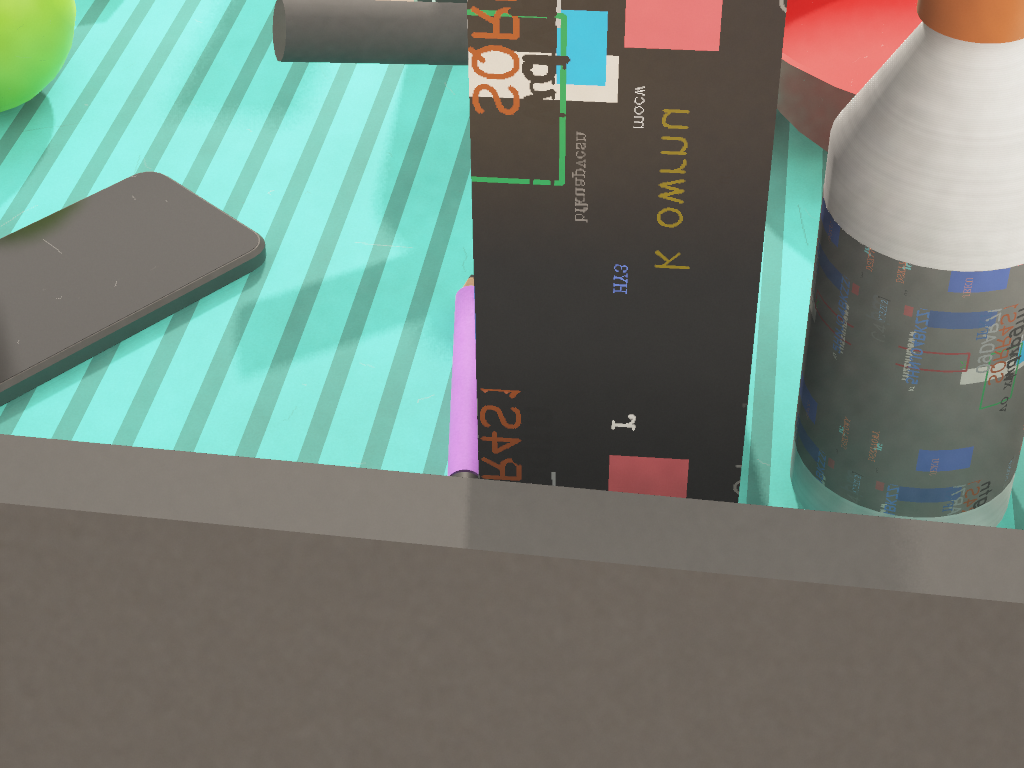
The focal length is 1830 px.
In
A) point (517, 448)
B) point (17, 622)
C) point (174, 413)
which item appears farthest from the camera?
point (174, 413)

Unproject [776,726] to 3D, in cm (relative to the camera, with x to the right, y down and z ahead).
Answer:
(5.4, 7.0, 37.3)

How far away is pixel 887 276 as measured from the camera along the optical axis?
464 millimetres

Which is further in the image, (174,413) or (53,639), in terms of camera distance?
(174,413)

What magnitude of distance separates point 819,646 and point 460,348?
24.2cm

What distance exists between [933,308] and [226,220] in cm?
27.1

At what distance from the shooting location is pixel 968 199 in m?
0.445

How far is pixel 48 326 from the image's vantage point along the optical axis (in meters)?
0.590

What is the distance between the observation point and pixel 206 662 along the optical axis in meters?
0.386

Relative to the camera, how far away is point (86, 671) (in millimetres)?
394

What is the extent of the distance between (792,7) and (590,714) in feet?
1.492

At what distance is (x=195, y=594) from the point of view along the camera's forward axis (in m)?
0.373

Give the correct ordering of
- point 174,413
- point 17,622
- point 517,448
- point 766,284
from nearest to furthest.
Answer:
point 17,622, point 517,448, point 174,413, point 766,284

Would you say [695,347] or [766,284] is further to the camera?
[766,284]

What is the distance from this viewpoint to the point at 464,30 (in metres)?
0.635

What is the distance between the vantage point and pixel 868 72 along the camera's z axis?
0.720 m

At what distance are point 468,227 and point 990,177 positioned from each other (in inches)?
9.50

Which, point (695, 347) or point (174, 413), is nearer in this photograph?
point (695, 347)

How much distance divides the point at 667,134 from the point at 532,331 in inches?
2.27

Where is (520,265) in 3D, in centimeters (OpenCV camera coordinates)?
(0.2, -2.5, 38.5)

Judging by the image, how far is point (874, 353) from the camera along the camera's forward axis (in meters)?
0.480

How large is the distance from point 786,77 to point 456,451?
0.210 metres

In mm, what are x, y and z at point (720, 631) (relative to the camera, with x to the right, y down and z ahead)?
(41, 48, 357)
